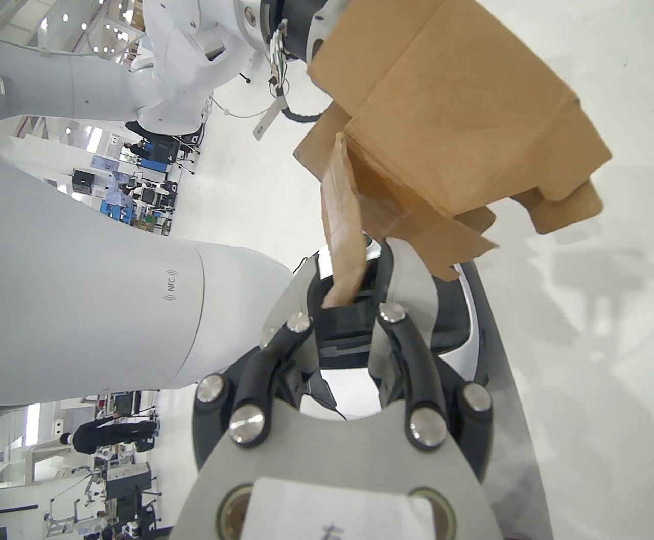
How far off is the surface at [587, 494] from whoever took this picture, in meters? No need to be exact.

0.18 m

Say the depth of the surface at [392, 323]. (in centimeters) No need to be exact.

8 cm

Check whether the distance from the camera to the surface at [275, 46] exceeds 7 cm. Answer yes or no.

yes

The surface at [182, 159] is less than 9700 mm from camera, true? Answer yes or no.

yes

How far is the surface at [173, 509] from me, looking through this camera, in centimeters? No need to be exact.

262 cm

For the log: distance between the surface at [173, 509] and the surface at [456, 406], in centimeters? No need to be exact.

447 cm

